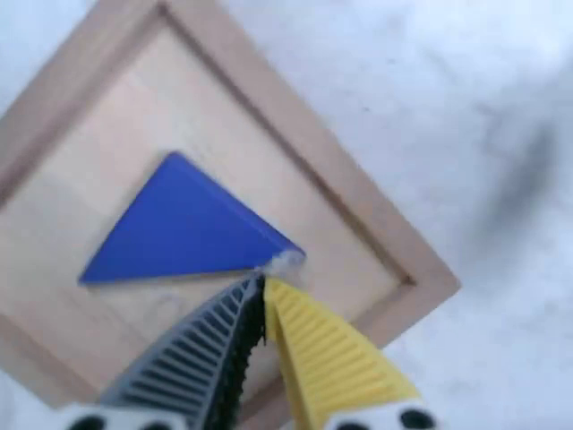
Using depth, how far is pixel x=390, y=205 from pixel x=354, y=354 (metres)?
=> 0.043
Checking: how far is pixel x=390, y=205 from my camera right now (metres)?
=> 0.115
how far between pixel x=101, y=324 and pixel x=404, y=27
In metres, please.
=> 0.129
